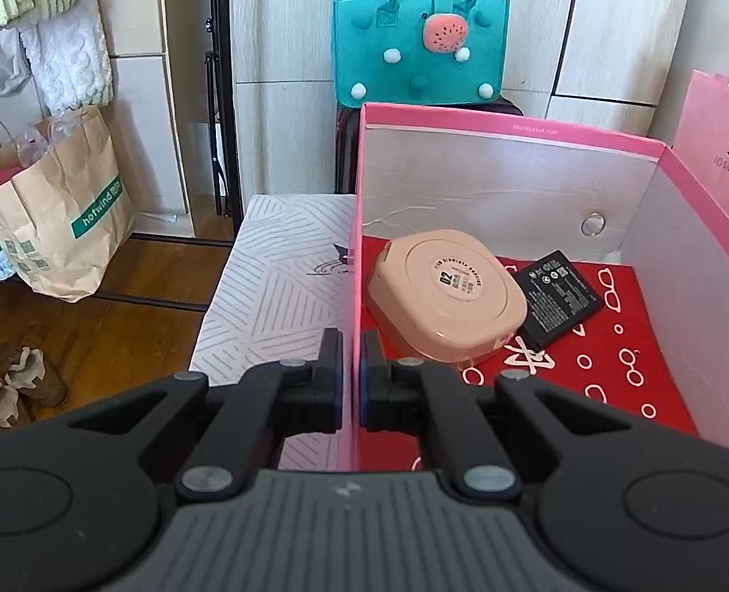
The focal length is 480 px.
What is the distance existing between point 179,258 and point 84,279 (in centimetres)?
35.3

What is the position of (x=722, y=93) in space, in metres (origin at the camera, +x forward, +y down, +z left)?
(0.736, -0.385, -0.760)

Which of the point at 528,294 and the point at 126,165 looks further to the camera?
the point at 126,165

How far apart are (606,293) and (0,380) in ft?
3.698

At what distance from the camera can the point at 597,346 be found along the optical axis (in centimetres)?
26.5

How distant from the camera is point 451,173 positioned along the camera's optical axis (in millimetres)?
285

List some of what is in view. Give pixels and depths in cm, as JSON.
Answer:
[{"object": "peach round-cornered case", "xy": [443, 301], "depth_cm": 23.0}, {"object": "black battery", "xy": [562, 298], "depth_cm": 27.9}, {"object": "pink box", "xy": [724, 293], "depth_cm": 21.3}]

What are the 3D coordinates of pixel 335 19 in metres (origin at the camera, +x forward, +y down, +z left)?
(0.645, -0.416, 0.042)

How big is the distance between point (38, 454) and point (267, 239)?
272 millimetres

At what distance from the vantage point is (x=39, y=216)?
29.82 inches

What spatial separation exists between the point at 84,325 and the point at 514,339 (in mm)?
1093

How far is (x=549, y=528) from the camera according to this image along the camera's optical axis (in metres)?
0.053

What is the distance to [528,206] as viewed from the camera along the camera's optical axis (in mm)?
302

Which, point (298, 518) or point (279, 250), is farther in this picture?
point (279, 250)

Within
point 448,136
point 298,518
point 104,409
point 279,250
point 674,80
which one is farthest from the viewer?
point 674,80

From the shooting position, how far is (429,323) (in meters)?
0.221

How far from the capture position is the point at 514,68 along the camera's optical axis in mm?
940

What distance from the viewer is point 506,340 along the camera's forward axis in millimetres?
238
